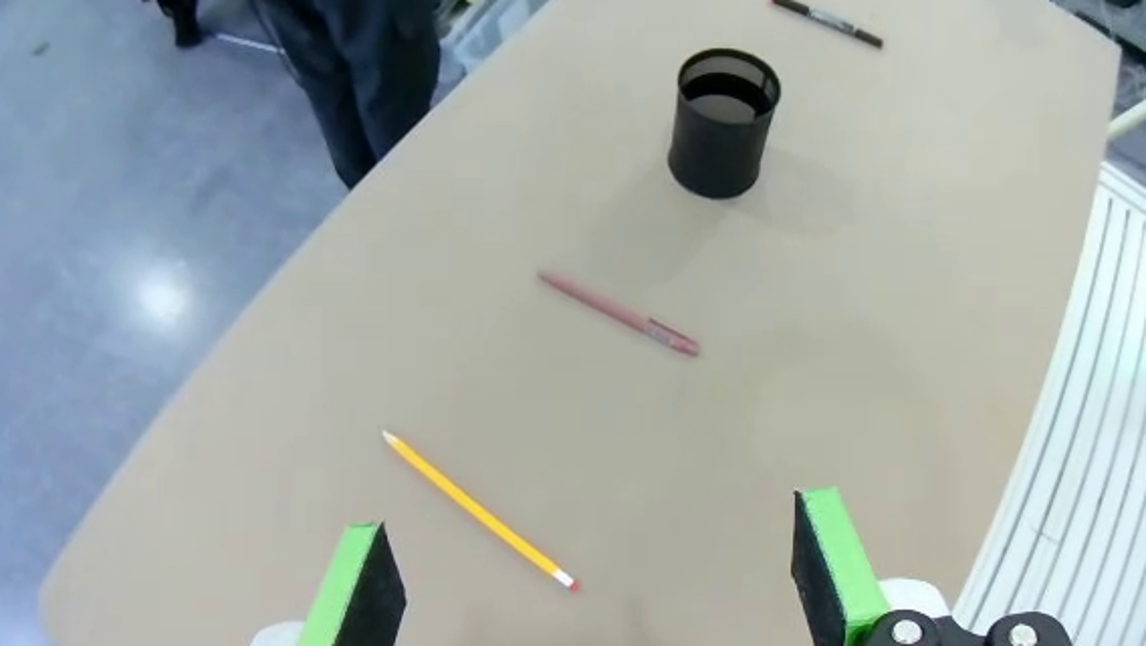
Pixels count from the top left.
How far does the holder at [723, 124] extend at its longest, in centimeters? I'd put the holder at [723, 124] at 12.5 cm.
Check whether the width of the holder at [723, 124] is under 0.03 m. no
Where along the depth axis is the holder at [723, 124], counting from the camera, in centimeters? It's roughly 53.4 cm from the lens.
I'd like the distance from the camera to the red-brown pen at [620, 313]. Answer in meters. Depth: 0.572 m.
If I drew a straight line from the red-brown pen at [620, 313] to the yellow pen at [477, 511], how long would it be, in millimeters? About 187 mm, straight-line.
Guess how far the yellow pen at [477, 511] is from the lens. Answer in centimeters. Somewhere near 50.4 cm.
